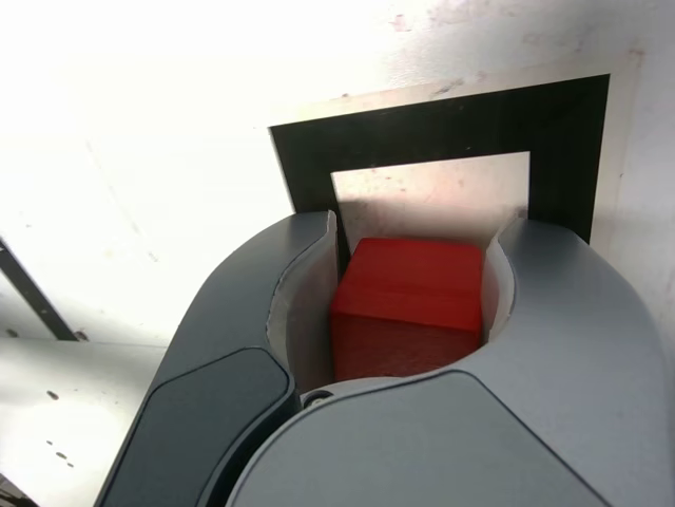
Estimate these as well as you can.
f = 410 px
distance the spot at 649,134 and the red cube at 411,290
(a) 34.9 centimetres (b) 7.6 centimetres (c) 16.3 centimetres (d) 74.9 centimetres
b

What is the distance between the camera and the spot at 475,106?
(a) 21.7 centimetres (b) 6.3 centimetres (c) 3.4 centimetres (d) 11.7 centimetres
d

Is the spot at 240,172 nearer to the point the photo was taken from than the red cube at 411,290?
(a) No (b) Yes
a

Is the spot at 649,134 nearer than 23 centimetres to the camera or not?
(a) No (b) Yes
b

